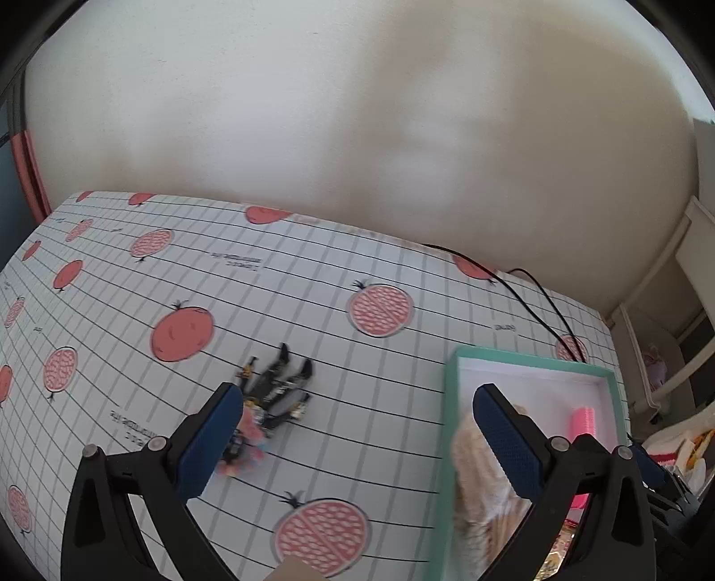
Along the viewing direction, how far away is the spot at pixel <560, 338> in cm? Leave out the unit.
27.8

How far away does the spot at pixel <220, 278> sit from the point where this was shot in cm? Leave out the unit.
27.3

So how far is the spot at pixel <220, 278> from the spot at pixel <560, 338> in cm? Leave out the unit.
41.4

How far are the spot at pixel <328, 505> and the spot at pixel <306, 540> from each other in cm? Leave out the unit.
3.2

